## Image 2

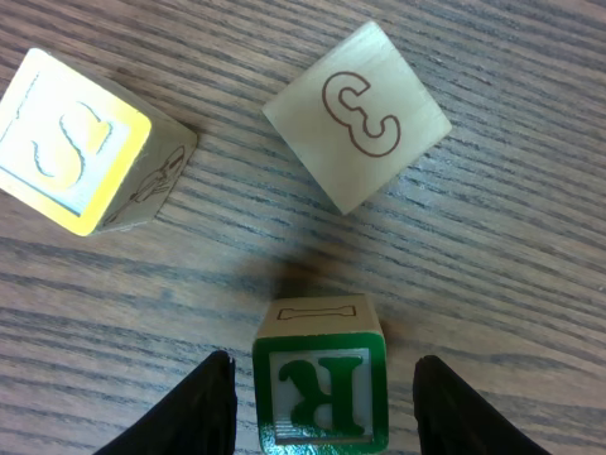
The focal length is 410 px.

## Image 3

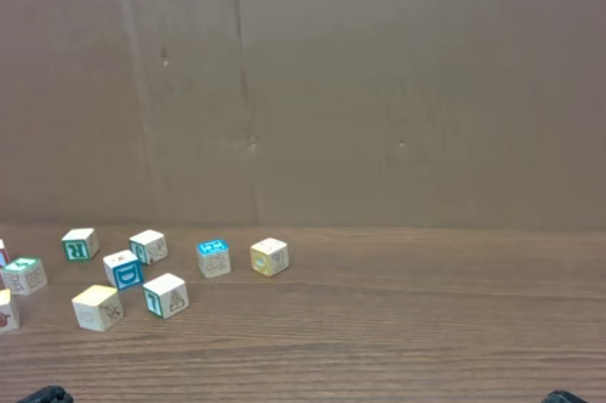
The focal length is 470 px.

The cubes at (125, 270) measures 3.8 centimetres across.
